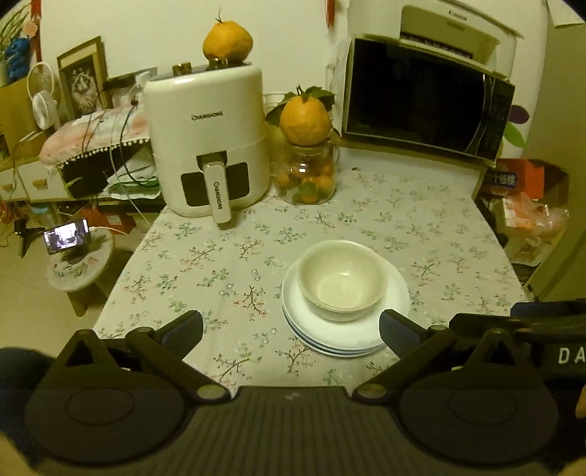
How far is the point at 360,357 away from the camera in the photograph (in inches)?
13.15

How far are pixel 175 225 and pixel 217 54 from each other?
36.0cm

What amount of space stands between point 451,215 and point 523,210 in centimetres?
29.2

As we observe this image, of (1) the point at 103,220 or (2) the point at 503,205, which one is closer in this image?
(2) the point at 503,205

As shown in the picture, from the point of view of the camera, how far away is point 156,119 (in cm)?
40.0

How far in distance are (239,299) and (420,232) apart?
0.39 meters

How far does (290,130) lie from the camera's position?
0.48 m

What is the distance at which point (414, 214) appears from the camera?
57.7cm

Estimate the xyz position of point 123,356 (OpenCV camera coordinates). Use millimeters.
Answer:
(-59, 39, 78)

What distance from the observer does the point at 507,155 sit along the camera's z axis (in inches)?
27.23

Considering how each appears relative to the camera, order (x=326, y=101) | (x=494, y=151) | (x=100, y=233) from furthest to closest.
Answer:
1. (x=100, y=233)
2. (x=494, y=151)
3. (x=326, y=101)

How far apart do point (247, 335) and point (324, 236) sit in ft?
0.79

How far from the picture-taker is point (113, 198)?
0.84 m

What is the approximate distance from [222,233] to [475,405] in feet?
1.62

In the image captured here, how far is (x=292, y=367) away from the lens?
0.33 meters

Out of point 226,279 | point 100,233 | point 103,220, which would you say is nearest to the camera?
point 226,279

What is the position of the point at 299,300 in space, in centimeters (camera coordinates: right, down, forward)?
(1.2, 6.8, 35.4)

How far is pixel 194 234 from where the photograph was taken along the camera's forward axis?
1.656 feet

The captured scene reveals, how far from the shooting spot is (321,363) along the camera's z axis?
0.33 meters

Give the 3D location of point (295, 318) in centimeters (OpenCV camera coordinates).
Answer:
(0.6, 8.9, 33.8)

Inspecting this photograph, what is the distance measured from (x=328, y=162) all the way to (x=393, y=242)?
22.8 centimetres

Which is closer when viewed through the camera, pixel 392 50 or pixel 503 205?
pixel 392 50

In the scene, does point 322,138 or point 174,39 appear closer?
point 322,138
